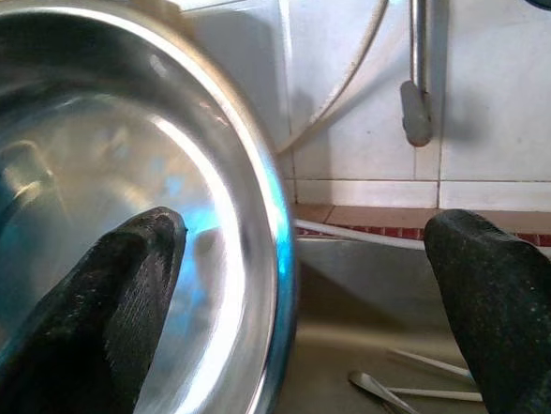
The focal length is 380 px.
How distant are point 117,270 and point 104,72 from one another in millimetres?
88

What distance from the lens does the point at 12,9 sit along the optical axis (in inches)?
4.48

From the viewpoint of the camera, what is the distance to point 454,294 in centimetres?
8.5

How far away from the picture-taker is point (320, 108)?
462 mm

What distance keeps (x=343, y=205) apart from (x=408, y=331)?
0.178 meters

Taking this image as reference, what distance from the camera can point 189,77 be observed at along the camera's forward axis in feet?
0.354

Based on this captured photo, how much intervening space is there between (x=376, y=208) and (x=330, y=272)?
108mm

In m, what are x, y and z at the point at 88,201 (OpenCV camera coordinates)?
(-0.069, -0.002, 0.139)

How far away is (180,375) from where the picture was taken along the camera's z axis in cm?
12.3

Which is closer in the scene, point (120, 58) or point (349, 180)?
point (120, 58)

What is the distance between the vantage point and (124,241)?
0.243ft

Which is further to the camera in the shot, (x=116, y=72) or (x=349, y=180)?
(x=349, y=180)

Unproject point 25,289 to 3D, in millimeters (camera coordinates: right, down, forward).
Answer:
(-91, 30, 135)

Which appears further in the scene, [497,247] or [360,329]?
[360,329]

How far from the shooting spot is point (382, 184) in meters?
0.488

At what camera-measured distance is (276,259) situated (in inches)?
3.61

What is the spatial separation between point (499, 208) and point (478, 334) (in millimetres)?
437

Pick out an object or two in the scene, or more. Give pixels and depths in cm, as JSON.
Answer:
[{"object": "cutlery", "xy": [397, 402], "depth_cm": 38.3}]
